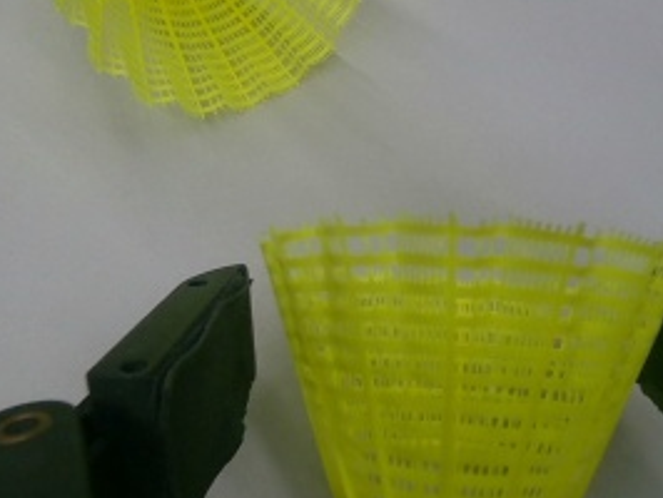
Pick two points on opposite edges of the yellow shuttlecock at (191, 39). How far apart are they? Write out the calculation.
Real span ≈ 5.7 cm
Edges: (88, 39), (335, 39)
Span in pixels = 335 − 88 = 247 px
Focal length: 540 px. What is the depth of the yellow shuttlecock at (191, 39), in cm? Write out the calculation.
Distance = focal length × real span / span in pixels = 540 × 5.7 / 247 = 12.5 cm
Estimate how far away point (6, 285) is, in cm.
11.1
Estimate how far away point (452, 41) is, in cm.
14.5
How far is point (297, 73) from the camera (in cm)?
13.6
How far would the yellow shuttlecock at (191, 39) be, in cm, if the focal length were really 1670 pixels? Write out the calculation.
Distance = focal length × real span / span in pixels = 1670 × 5.7 / 247 = 38.5 cm
